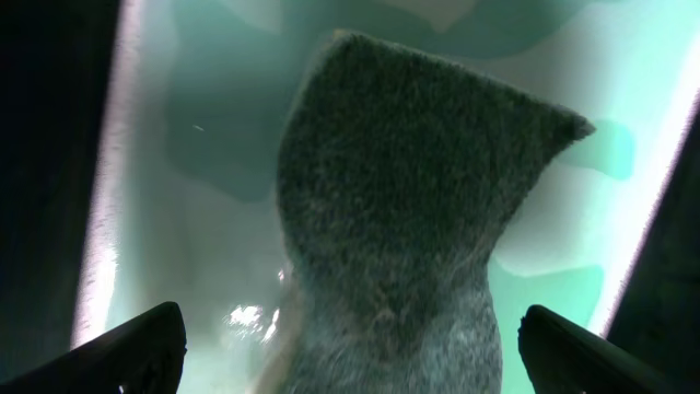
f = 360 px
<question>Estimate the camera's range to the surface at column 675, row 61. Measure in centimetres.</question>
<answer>10.9 cm</answer>
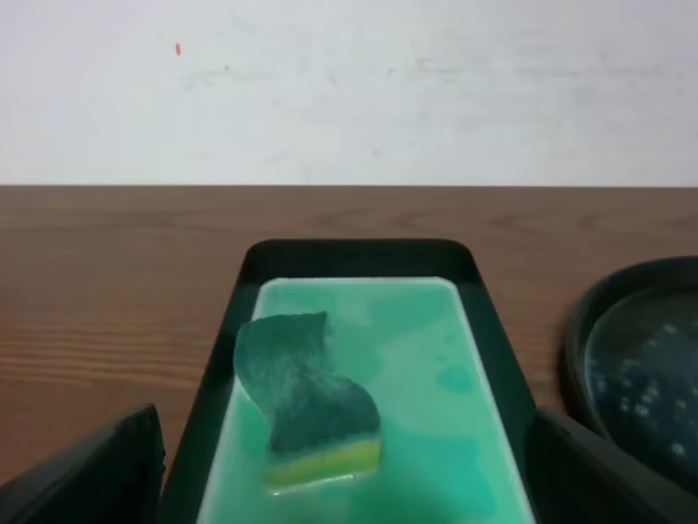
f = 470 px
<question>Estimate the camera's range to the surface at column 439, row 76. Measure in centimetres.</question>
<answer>53.0 cm</answer>
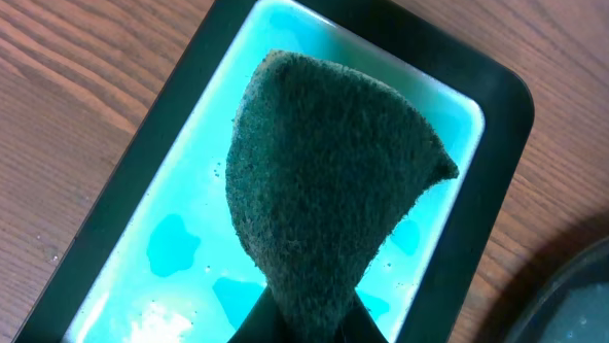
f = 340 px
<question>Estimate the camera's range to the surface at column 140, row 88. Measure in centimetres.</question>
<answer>20.2 cm</answer>
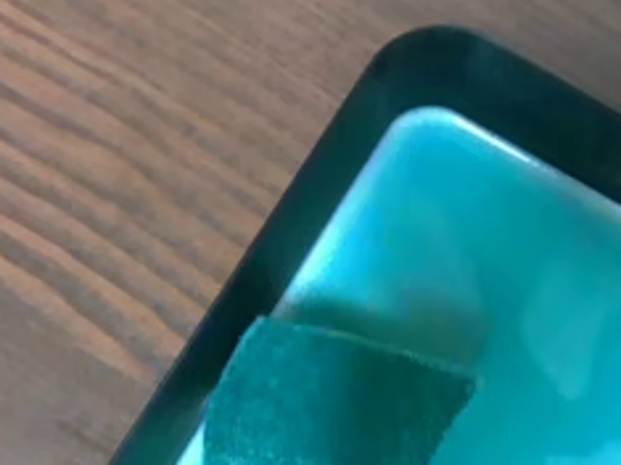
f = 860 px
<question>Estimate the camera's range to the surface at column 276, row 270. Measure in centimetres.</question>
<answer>25.7 cm</answer>
